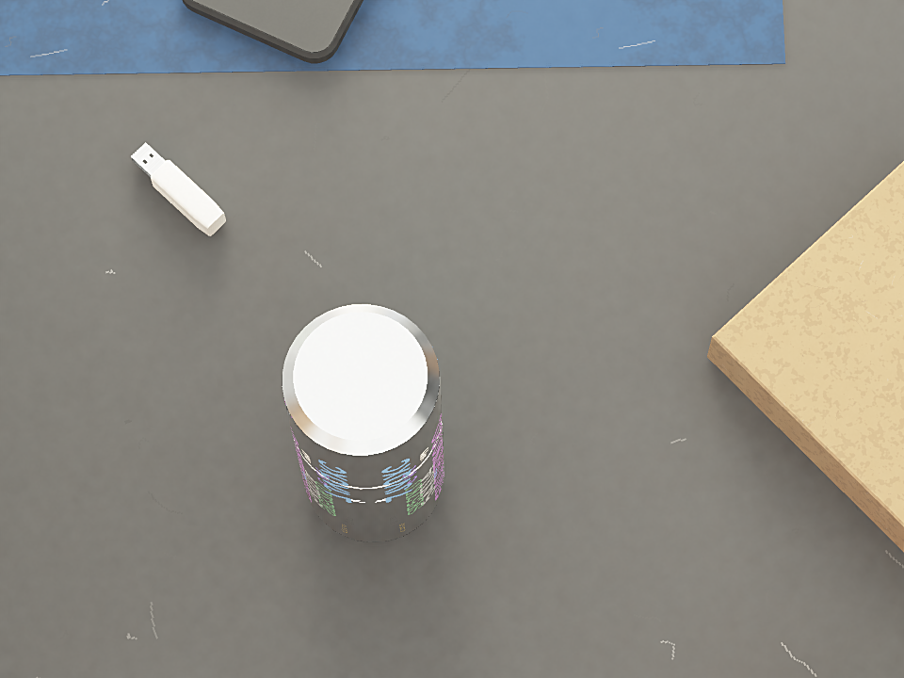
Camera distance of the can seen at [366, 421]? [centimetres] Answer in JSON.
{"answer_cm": 97.2}
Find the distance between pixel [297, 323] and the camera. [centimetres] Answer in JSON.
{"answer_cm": 112.3}
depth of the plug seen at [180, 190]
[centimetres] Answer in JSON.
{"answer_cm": 112.7}
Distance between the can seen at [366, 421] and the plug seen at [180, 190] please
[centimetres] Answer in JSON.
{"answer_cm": 19.2}
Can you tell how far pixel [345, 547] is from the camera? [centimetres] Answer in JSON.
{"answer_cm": 109.7}
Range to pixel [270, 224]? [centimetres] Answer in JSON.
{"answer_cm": 113.5}
